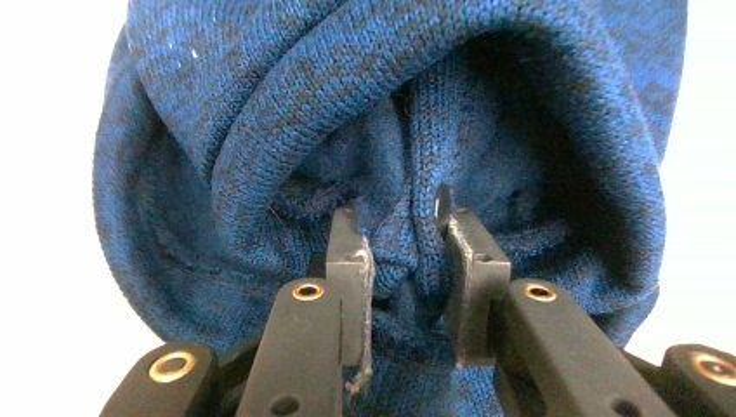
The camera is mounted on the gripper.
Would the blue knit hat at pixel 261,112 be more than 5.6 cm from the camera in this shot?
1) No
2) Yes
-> 2
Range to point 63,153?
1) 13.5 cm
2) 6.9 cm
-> 1
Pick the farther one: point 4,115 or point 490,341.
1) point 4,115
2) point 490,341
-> 1
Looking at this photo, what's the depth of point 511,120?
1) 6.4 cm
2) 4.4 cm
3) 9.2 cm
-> 3
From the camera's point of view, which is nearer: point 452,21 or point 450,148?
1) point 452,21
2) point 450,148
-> 1
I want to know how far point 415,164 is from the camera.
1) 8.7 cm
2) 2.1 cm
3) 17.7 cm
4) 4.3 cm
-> 1
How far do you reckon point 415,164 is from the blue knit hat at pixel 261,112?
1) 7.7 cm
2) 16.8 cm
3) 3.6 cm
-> 3
